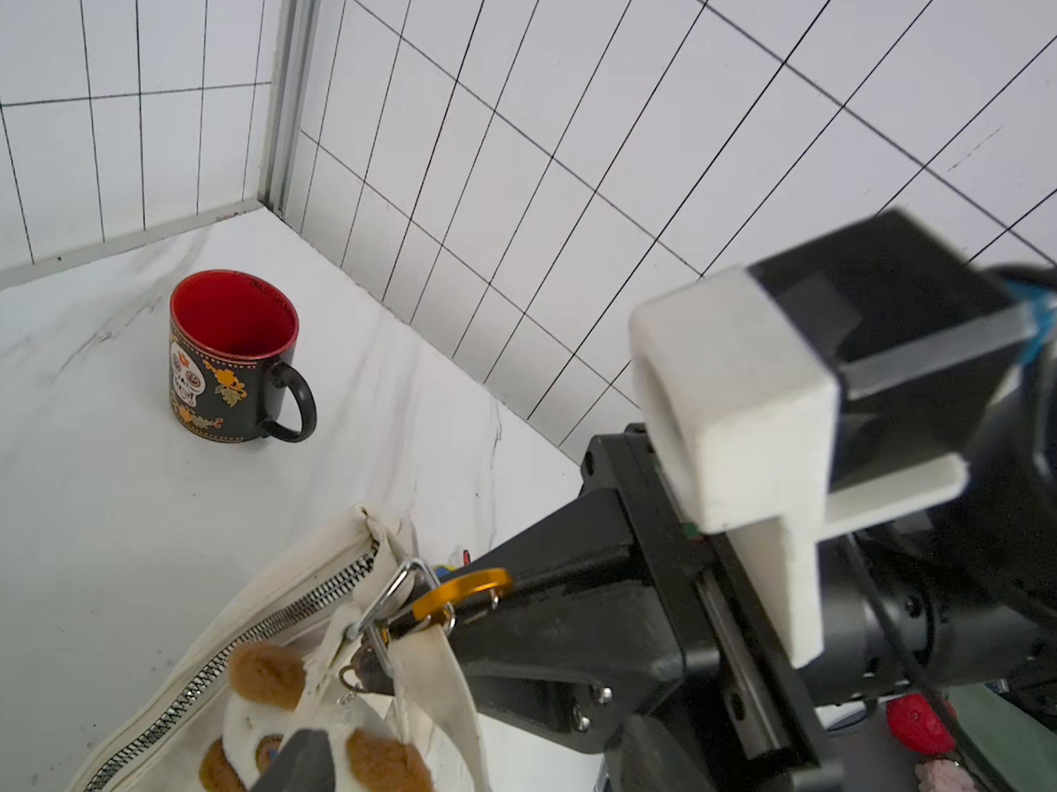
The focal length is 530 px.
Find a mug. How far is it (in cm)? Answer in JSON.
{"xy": [235, 322], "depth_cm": 49.1}
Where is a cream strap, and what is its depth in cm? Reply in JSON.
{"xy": [428, 674], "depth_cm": 13.1}
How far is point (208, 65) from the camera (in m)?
0.573
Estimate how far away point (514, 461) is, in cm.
65.2
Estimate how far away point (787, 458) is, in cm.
7.5
